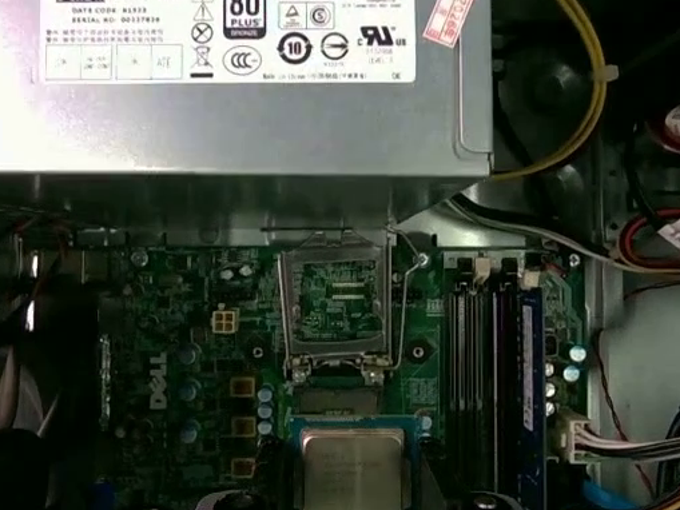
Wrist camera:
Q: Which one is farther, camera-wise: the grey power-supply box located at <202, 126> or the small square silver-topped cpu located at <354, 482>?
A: The small square silver-topped cpu
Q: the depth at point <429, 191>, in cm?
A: Roughly 13.1 centimetres
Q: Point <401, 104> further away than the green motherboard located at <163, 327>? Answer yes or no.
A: No
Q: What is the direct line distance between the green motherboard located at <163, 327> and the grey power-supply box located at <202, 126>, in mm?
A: Roughly 160 millimetres
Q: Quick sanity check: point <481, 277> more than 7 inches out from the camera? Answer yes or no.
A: Yes
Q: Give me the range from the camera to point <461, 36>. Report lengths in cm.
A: Roughly 11.0 centimetres
